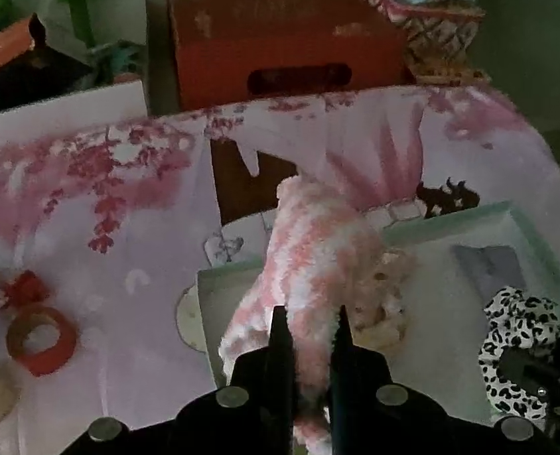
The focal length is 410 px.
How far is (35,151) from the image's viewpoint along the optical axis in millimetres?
401

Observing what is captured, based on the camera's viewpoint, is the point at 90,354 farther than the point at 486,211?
No

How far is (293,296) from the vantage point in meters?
0.109

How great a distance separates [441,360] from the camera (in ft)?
0.899

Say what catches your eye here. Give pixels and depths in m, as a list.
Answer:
- pink cloth (306, 262): 0.119 m

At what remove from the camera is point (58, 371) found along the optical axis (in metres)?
0.259

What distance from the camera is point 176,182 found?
1.242ft

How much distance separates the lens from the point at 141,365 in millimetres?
270

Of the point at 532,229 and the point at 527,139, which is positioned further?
the point at 527,139

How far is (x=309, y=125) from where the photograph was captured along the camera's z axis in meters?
0.434

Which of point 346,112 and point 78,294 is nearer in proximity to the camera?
point 78,294

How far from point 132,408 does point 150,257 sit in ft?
0.416

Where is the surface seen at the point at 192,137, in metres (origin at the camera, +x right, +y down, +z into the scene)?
(-0.093, -0.094, 0.419)

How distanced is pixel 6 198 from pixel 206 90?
10.95 inches

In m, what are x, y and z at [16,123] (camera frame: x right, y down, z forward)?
(-0.313, -0.119, 0.399)

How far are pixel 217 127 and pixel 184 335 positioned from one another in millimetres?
237

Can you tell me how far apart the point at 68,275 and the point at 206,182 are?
15.5cm

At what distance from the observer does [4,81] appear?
381 mm
